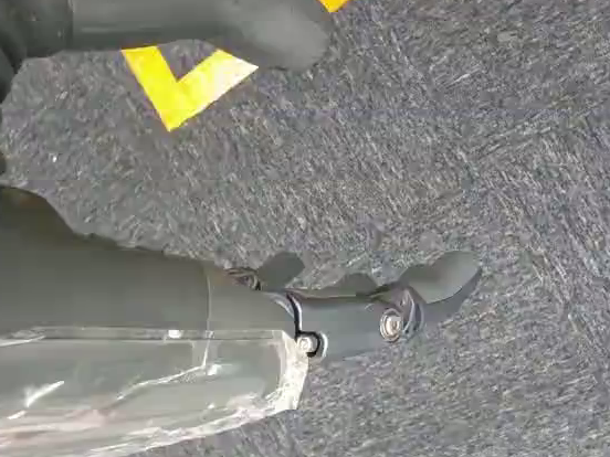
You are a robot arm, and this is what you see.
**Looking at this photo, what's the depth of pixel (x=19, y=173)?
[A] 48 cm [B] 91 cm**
[B]

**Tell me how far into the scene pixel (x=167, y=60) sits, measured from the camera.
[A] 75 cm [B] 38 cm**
[A]

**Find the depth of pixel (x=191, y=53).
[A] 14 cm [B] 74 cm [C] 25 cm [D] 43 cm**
[B]

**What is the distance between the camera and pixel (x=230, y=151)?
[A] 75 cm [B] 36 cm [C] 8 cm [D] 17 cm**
[A]

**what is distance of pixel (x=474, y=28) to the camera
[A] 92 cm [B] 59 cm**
[B]

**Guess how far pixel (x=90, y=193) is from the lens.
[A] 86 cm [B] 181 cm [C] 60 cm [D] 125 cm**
[A]

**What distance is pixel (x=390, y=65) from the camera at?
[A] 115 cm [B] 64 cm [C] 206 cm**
[B]

